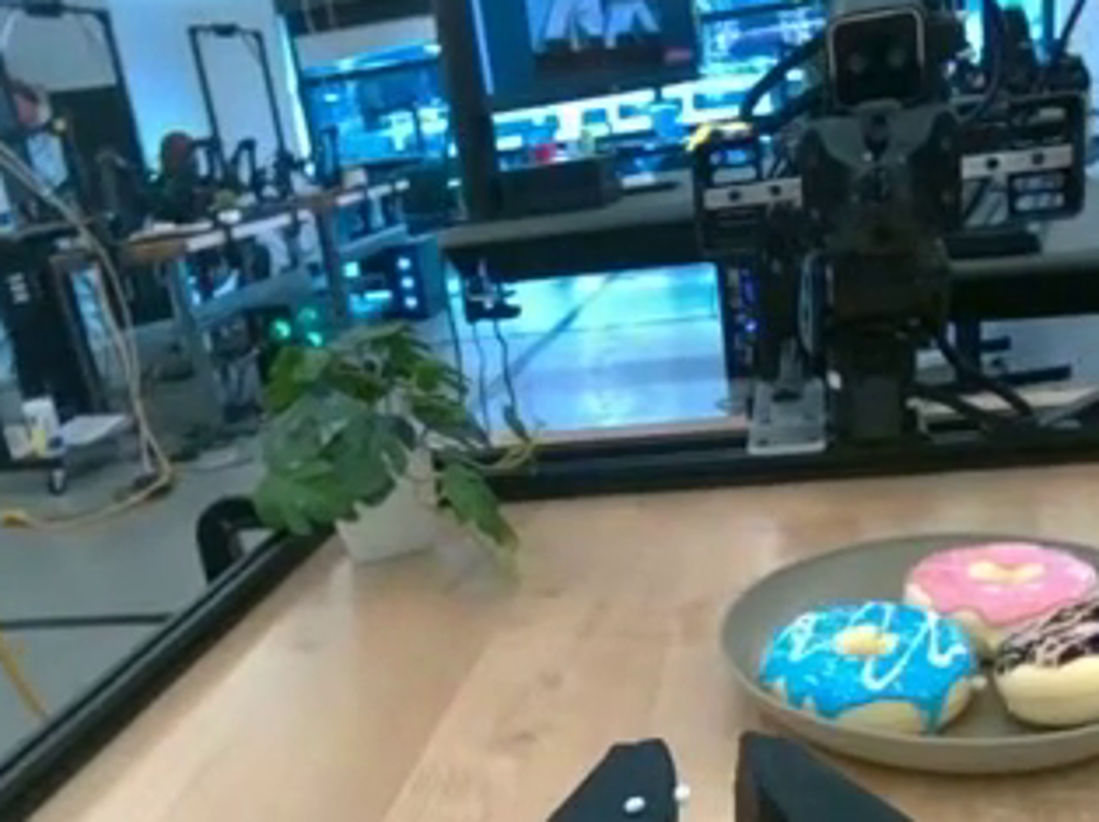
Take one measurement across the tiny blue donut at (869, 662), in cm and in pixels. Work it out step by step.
True size ~ 7.6 cm
Edge pixels: (776, 642), (971, 686)
Apparent size = sqrt((971 - 776)**2 + (686 - 642)**2) = 200 px
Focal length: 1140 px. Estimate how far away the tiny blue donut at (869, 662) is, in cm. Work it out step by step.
Depth = focal length * true size / apparent size = 1140 * 7.6 / 200 = 43.3 cm
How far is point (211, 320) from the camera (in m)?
4.019
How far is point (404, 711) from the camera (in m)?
0.513
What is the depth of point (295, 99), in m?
4.241
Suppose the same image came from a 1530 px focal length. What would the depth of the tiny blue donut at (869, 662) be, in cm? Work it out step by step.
Depth = focal length * true size / apparent size = 1530 * 7.6 / 200 = 58.1 cm
